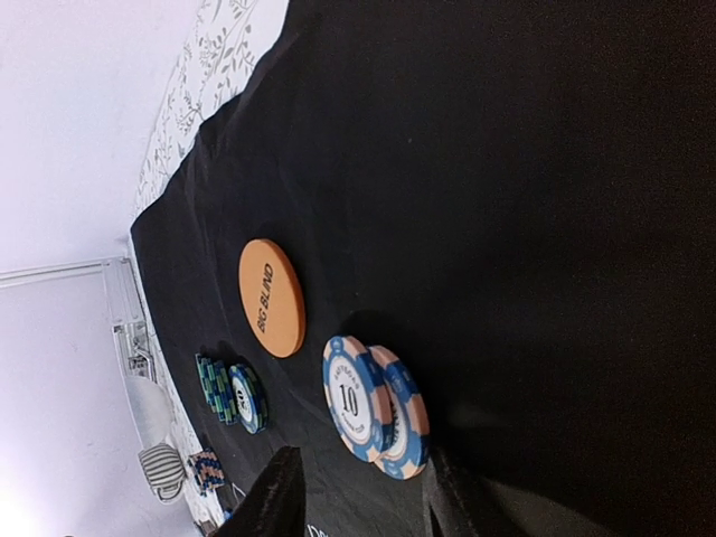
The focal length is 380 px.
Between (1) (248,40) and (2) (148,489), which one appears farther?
(2) (148,489)

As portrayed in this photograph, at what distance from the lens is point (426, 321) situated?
0.086 metres

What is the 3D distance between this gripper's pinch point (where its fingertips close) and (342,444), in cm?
3.8

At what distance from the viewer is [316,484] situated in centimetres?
15.1

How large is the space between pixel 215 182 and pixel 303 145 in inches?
3.45

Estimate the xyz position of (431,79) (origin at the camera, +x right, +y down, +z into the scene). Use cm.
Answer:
(1.5, -3.9, 7.2)

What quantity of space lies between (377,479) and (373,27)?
5.30 inches

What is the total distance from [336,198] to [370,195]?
0.051ft

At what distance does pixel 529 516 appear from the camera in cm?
6.7

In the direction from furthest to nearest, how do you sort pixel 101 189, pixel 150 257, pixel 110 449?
pixel 110 449
pixel 101 189
pixel 150 257

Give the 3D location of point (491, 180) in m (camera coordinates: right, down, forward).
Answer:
(0.024, -0.016, 0.066)

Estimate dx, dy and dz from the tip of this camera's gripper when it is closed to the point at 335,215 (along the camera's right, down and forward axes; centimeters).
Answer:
(-0.9, -6.7, 1.5)

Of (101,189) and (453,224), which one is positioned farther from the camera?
(101,189)

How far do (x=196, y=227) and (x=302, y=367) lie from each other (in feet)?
0.411

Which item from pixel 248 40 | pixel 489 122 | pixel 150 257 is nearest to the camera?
pixel 489 122

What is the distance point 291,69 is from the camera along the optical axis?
0.117 meters

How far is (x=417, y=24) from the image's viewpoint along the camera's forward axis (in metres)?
0.071

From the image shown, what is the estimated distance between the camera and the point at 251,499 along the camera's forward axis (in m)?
0.066

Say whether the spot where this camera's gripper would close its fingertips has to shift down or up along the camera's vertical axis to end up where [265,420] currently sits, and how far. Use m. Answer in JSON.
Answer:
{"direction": "down", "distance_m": 0.027}

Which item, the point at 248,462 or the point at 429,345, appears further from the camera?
the point at 248,462

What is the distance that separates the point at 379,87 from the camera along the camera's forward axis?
0.278 ft

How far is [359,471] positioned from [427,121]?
0.114 m

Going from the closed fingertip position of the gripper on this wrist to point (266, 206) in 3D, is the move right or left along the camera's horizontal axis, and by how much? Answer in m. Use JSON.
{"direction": "left", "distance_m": 0.038}

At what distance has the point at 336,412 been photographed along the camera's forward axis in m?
0.120

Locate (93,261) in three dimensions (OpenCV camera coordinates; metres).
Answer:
(-0.670, -0.013, 0.799)

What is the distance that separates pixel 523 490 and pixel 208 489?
33.6 centimetres

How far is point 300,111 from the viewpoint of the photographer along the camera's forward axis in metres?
0.116
